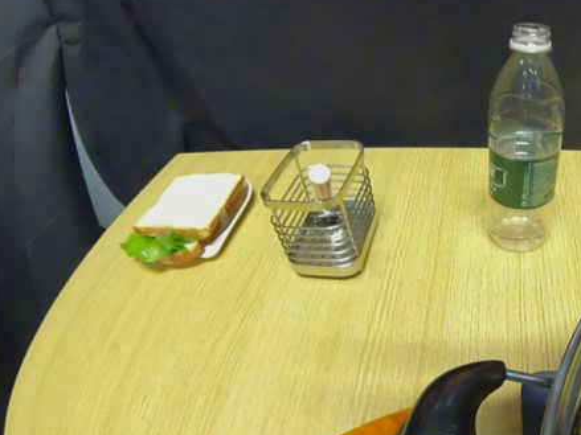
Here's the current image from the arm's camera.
The distance from the camera to the wooden table at [250, 351] is 28.2 centimeters.
The point at [240, 343] has a depth from the camera of 29.0 centimeters.
The range from the camera to the point at [432, 331] is 24.8 centimeters.
Judging by eye, the point at [305, 296] is 30.6 centimeters from the camera.
